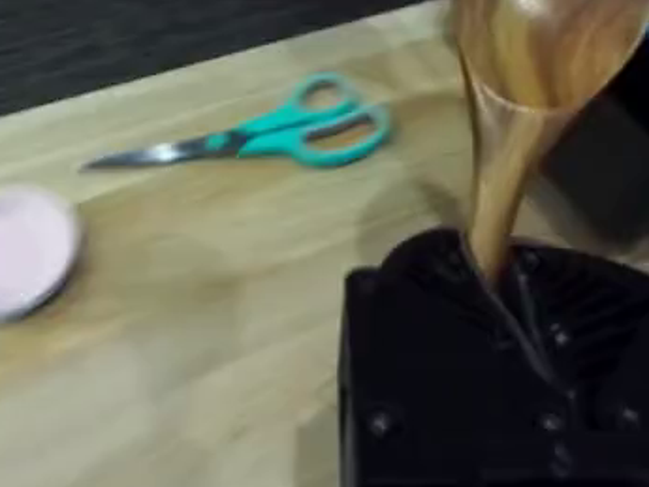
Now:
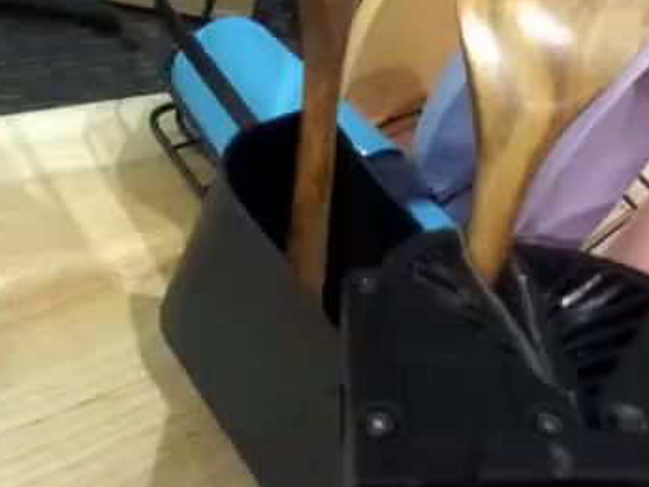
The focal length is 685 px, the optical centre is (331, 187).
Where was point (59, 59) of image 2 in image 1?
[363, 7]
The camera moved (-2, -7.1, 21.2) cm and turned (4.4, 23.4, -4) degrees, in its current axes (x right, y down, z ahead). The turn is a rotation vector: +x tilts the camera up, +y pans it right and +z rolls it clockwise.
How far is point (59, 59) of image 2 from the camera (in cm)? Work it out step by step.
In image 1: (363, 7)
Lens distortion: small
Without the rotation = (363, 7) rotated by (-4.4, -23.4, 4) degrees = (86, 46)
Disparity in x = 86 - 59 = 27 px
Pixels from centre = 86 - 331 = -245 px
Depth = (focal length * move right - pixels from centre * move ahead) / disparity = (685 * (-2) - (-245) * 21.2) / 27 = (-1370 - (-5194)) / 27 = 3824 / 27 = 141.6 cm
